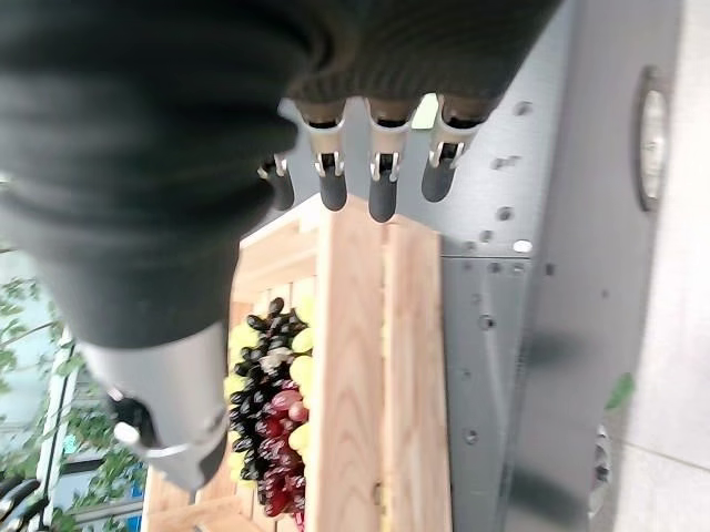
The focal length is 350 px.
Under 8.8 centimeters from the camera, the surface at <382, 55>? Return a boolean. true
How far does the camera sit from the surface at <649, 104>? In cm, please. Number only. 47
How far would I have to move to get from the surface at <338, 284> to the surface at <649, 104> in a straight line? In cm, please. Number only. 53
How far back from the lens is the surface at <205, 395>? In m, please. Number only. 0.08
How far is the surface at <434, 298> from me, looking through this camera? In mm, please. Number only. 316
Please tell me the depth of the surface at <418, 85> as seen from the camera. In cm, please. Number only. 8
